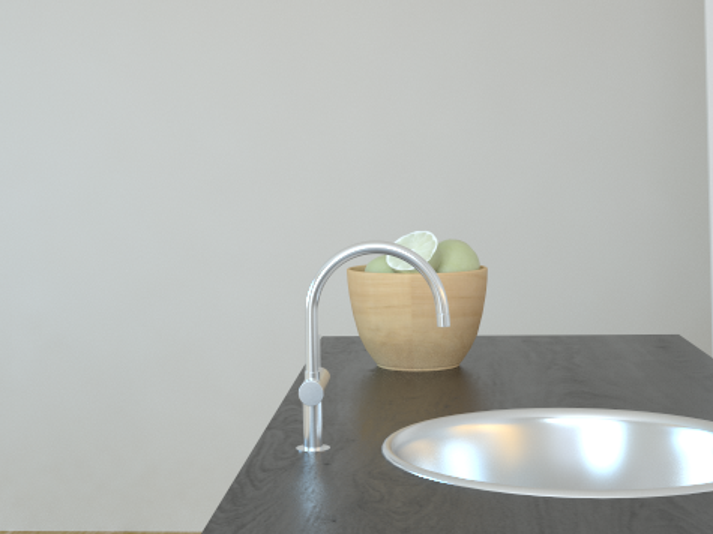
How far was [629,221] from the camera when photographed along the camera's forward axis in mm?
4464

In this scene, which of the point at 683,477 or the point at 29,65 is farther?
the point at 29,65

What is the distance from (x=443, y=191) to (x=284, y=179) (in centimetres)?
54

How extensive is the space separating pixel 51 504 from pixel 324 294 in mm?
1183

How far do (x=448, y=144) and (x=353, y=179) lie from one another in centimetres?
34

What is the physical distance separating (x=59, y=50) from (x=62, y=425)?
4.23 feet

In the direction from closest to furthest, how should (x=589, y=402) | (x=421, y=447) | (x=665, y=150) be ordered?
(x=421, y=447) < (x=589, y=402) < (x=665, y=150)

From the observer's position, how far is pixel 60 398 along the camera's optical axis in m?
4.62

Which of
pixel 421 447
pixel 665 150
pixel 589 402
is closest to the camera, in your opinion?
pixel 421 447

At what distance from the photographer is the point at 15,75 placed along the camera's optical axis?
179 inches

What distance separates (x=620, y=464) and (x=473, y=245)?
296cm

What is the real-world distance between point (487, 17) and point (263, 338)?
133cm

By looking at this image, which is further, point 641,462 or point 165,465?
point 165,465

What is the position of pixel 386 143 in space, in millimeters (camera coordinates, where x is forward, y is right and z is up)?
(4487, 102, 420)

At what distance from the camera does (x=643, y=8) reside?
440 centimetres

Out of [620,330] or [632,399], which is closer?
[632,399]

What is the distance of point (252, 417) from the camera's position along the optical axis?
4588 millimetres

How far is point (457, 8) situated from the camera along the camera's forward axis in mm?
4437

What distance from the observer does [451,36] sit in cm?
445

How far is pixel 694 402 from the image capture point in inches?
64.6

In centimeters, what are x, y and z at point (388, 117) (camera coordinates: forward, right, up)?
(448, 11, 51)

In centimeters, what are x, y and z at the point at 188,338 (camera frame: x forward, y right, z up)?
(458, -57, -24)

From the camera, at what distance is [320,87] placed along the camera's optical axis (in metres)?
4.48
